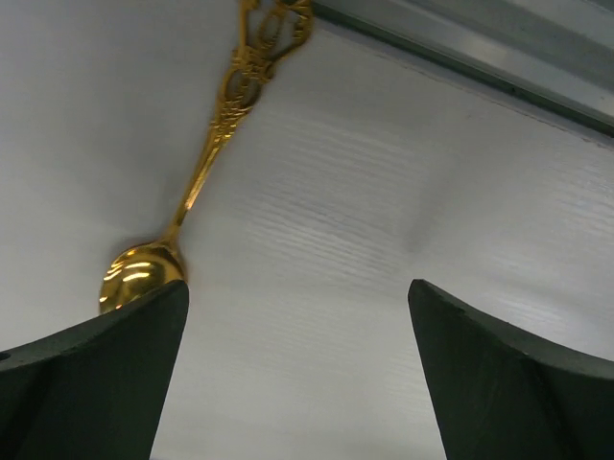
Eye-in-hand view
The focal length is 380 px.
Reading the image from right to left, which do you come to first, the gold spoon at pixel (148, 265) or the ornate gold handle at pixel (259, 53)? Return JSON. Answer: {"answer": "the ornate gold handle"}
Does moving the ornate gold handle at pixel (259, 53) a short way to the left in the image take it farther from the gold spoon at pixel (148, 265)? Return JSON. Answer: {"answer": "no"}
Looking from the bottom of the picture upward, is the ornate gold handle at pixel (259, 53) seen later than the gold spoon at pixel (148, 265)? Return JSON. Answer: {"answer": "yes"}
